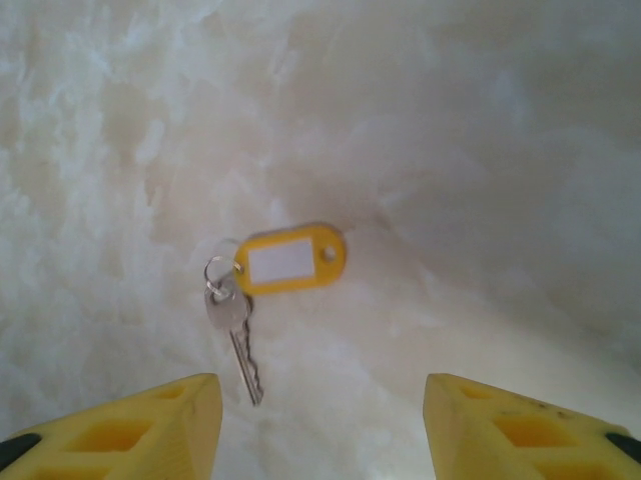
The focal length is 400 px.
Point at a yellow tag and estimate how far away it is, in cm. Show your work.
Position in the image: (303, 257)
Endpoints: (285, 230), (294, 289)
Apparent span = √((294 − 285)² + (289 − 230)²) = 60 px
True span ≈ 2.3 cm
Distance from the camera = focal length × true span ÷ apparent span = 400 × 2.3 ÷ 60 = 15.3 cm
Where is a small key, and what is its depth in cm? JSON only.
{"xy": [227, 305], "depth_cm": 16.8}
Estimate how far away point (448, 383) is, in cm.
8.2
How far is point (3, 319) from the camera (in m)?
0.275
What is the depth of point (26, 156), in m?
0.255
